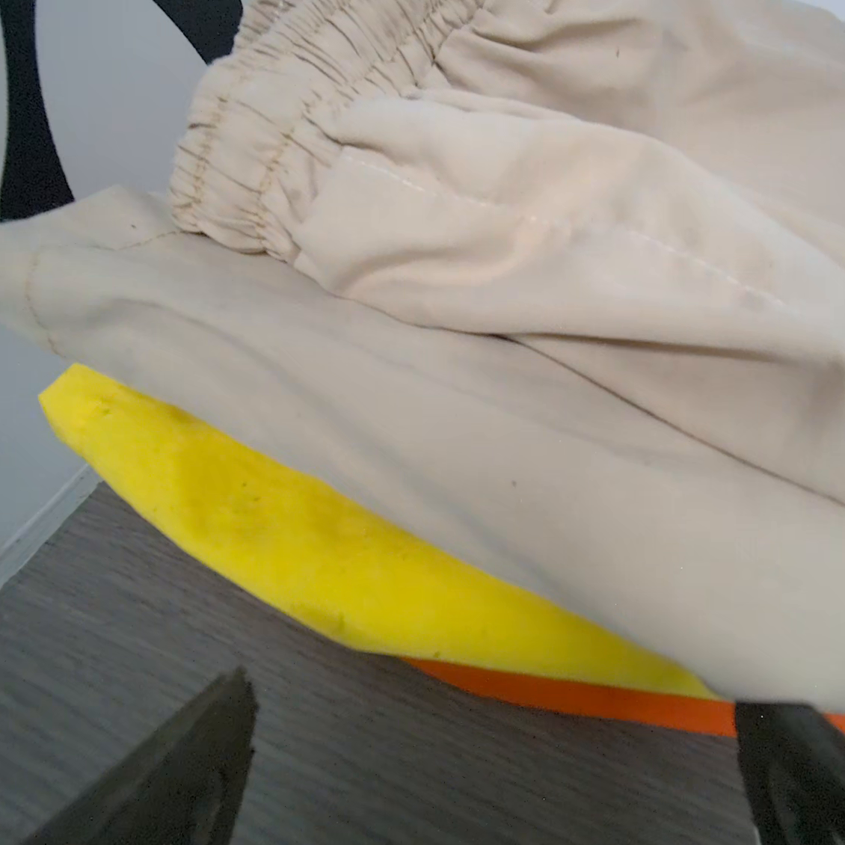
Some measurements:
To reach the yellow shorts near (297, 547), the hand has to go left.
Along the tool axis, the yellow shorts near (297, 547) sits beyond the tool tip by 42 millimetres.
